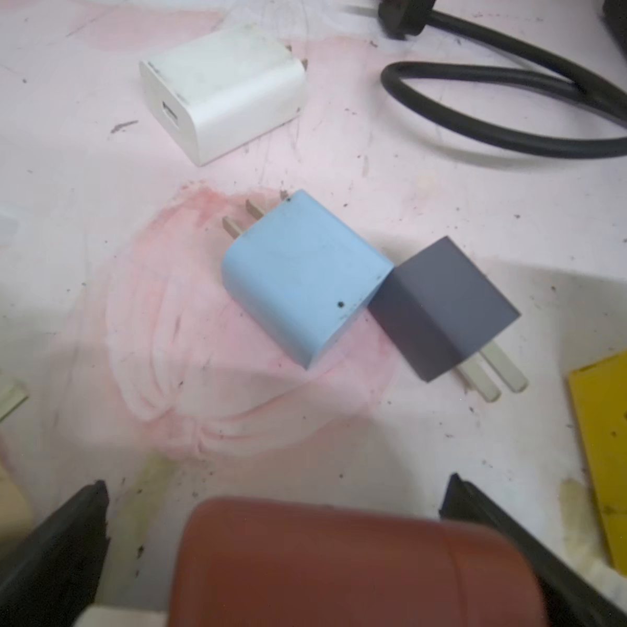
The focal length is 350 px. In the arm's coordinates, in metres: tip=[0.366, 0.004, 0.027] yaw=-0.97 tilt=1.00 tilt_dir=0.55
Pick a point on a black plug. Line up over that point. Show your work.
Black plug: at (404, 20)
Where the gripper would land: (275, 505)
Gap right in the picture ~ 0.073 m
Gap up in the picture ~ 0.227 m
Picture right, in the arm's axes = (cos(yaw), sin(yaw)) = (cos(-0.97), sin(-0.97)) = (0.565, -0.825)
Picture up, in the arm's axes = (-sin(yaw), cos(yaw)) = (0.825, 0.565)
Move = gap right * picture right + gap up * picture up = 0.073 * (0.565, -0.825) + 0.227 * (0.825, 0.565) = (0.229, 0.068) m
New position = tip + move = (0.366, 0.004) + (0.229, 0.068) = (0.595, 0.072) m
Distance to move = sqrt(0.229**2 + 0.068**2) = 0.239 m
Lined up before the move (within 0.02 m)? 0.239 >= 0.02, so no
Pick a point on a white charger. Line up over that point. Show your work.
White charger: at (223, 85)
Where the gripper would land: (275, 505)
Gap right in the picture ~ -0.023 m
Gap up in the picture ~ 0.143 m
Picture right, in the arm's axes = (cos(yaw), sin(yaw)) = (cos(-0.97), sin(-0.97)) = (0.565, -0.825)
Picture up, in the arm's axes = (-sin(yaw), cos(yaw)) = (0.825, 0.565)
Move = gap right * picture right + gap up * picture up = -0.023 * (0.565, -0.825) + 0.143 * (0.825, 0.565) = (0.105, 0.100) m
New position = tip + move = (0.366, 0.004) + (0.105, 0.100) = (0.471, 0.104) m
Distance to move = sqrt(0.105**2 + 0.100**2) = 0.145 m
Lined up before the move (within 0.02 m)? 0.145 >= 0.02, so no
